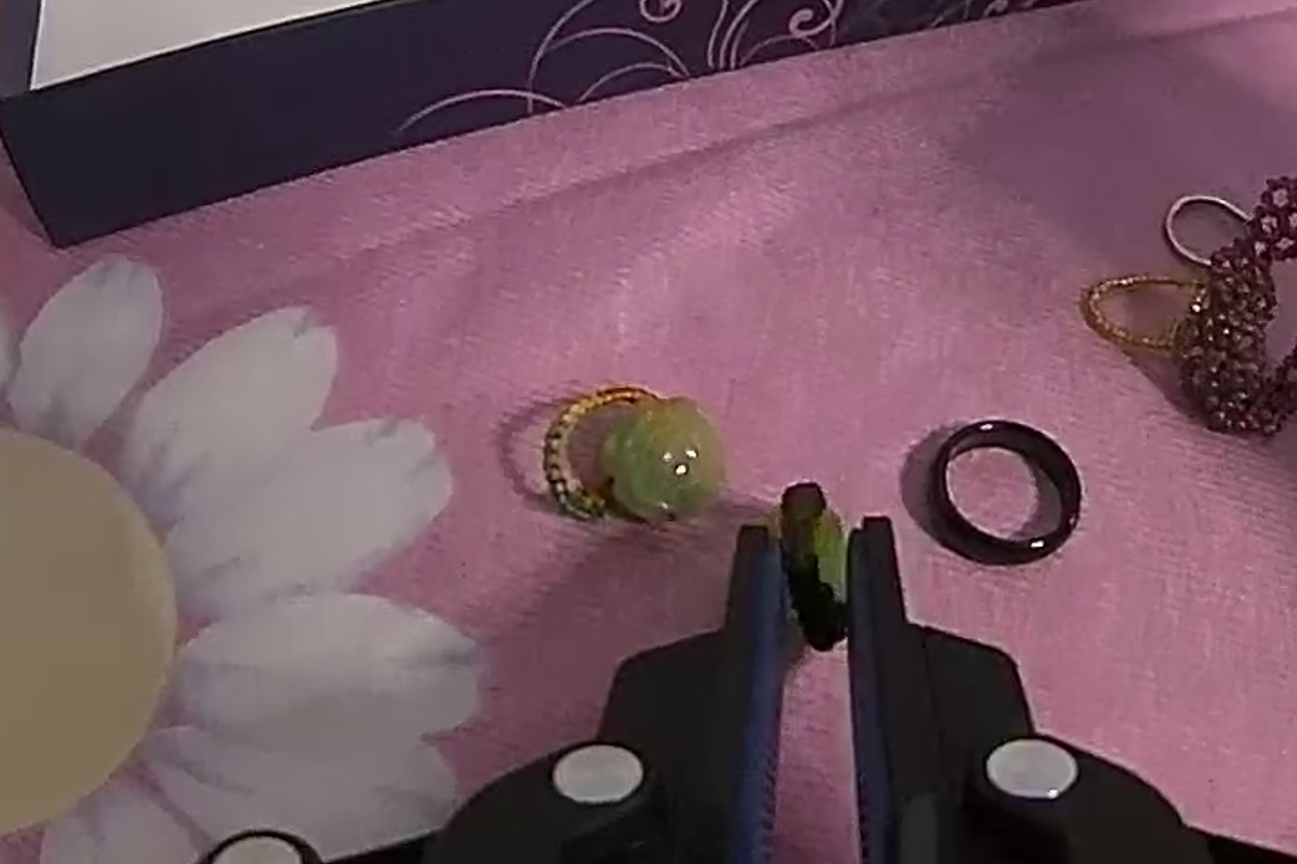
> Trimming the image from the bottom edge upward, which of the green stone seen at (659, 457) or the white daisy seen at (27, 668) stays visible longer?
The green stone.
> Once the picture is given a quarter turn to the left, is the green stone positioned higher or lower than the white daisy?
Higher.
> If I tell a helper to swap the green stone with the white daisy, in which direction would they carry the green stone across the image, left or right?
Left.
